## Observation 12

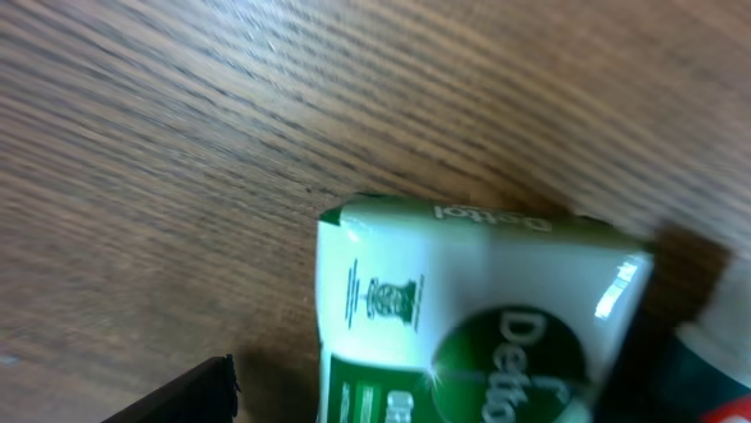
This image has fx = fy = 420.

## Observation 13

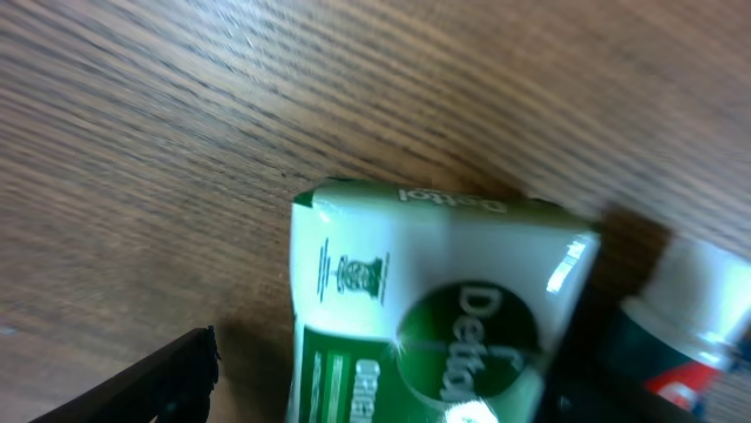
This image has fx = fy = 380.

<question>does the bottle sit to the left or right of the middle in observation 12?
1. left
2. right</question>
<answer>2</answer>
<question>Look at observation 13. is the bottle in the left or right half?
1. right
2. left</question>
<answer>1</answer>
